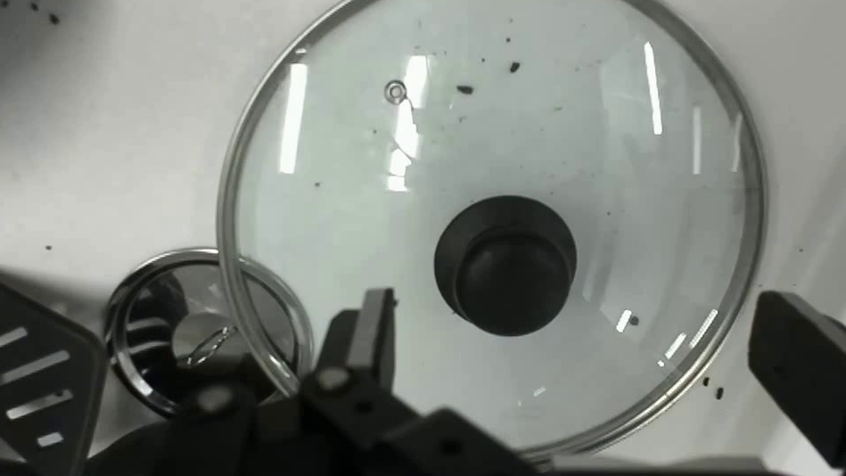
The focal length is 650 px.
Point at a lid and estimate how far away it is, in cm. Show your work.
Pixel: (496, 151)
Edge pixels: (262, 82), (745, 292)
Size in pixels = sqrt((745 - 262)^2 + (292 - 82)^2) = 527 px
Real size: about 24.7 cm
Distance from the camera = focal length * real size / size in pixels = 650 * 24.7 / 527 = 30.5 cm
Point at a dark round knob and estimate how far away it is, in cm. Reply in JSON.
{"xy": [507, 252], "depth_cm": 25.3}
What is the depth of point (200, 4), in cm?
27.5
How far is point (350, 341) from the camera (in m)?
0.132
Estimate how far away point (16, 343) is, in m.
0.297
